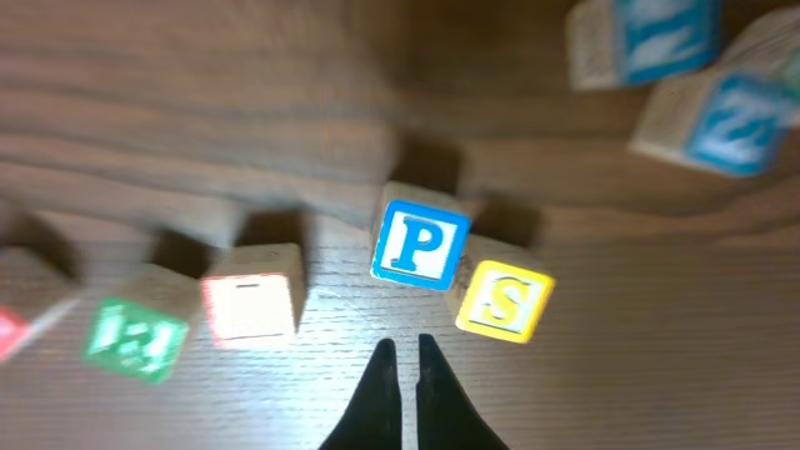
From the image, the width of the green-faced block at (138,336) is estimated at 32 mm.
Measured from the camera, the green-faced block at (138,336) is 147 mm away.
The depth of the cube at (254,285) is 145 mm.
